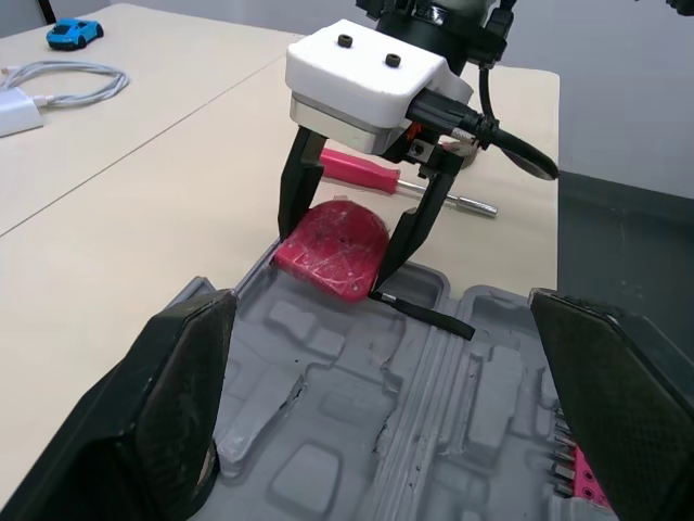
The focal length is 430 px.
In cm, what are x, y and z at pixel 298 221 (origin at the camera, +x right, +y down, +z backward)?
(-3.2, -2.4, -25.8)

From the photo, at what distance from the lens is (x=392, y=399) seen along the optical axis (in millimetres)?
223

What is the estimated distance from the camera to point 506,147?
0.541 ft

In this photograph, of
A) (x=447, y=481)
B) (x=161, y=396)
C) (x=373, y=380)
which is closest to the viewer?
(x=161, y=396)

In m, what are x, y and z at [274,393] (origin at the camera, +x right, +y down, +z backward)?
(-0.038, 0.065, -0.210)

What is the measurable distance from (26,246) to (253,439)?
240 millimetres

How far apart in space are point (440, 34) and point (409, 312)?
0.476 feet

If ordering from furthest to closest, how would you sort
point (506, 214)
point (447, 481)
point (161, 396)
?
point (506, 214)
point (447, 481)
point (161, 396)

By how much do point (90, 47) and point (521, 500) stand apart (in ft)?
2.478

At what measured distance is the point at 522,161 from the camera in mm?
185

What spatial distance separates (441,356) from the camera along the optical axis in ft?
0.748

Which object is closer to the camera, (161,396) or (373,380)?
(161,396)

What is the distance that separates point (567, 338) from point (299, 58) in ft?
0.410

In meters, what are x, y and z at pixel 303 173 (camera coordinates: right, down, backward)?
(-0.027, -0.050, -0.238)

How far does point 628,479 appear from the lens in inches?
2.63

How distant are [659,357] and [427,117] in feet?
0.372

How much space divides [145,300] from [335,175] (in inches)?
7.56

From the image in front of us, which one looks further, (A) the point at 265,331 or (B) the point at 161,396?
(A) the point at 265,331

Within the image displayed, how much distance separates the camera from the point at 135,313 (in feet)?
0.869

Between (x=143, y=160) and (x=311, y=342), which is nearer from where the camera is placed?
(x=311, y=342)

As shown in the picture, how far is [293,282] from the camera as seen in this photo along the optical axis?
0.921 ft

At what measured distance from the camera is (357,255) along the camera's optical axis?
0.246m

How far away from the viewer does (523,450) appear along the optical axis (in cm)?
20.8
